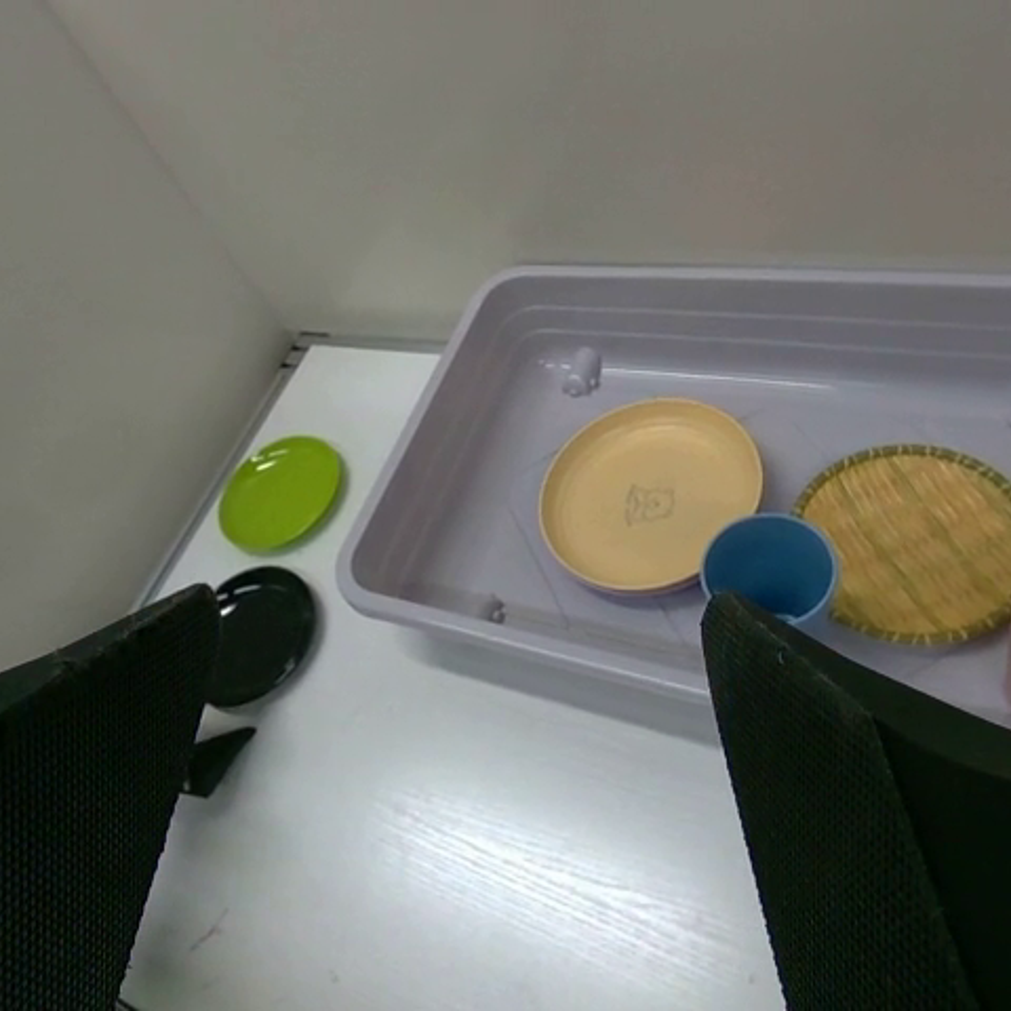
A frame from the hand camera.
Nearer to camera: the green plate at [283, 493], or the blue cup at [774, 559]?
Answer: The blue cup
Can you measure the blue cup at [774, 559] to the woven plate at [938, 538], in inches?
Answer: 6.2in
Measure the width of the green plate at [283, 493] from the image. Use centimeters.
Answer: 15.0cm
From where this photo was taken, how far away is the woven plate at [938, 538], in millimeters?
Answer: 643mm
